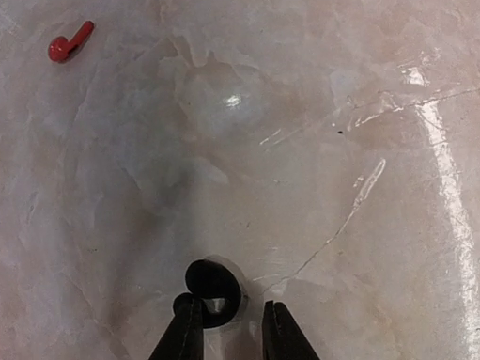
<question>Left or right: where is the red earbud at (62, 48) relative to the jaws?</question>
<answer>Hmm, left.</answer>
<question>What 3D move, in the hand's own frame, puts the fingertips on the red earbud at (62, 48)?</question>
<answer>Shift 9.7 cm left, 6.6 cm up and 11.9 cm forward.</answer>
